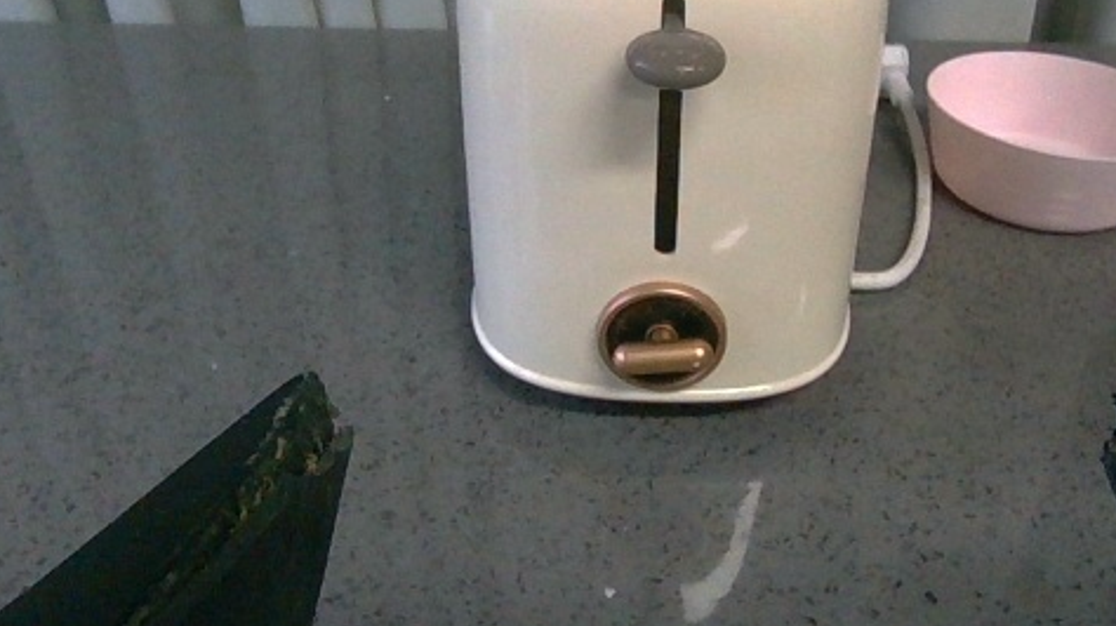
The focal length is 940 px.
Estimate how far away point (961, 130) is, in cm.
40.6
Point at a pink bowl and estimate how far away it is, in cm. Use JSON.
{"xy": [1020, 168], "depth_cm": 39.3}
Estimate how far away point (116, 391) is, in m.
0.31
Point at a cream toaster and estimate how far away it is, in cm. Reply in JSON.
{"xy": [669, 45], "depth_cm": 21.5}
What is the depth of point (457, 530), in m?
0.27
